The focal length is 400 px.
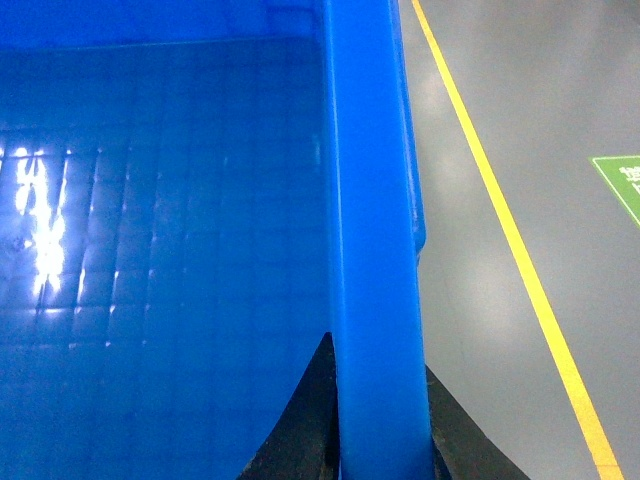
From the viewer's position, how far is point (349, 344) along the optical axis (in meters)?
0.072

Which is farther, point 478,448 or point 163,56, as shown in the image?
point 163,56

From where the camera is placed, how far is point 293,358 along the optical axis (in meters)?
0.222

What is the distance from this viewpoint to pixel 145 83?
274mm

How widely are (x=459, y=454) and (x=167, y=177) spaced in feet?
0.800

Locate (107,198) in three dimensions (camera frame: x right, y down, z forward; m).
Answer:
(-0.141, -0.032, 0.256)

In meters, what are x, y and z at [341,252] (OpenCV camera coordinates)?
(0.003, 0.001, 0.076)

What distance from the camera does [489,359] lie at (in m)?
1.183

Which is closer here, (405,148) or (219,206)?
(405,148)

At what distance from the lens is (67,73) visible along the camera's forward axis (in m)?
0.278

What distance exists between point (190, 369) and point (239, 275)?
5.9cm

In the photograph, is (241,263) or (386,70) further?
(241,263)

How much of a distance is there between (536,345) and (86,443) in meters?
1.278

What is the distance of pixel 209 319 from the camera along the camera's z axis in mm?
230

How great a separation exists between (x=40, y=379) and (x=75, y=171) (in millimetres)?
130

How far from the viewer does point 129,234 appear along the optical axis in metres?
0.248

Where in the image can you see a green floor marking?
(619, 185)

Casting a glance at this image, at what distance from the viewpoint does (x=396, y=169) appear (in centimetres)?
7.9
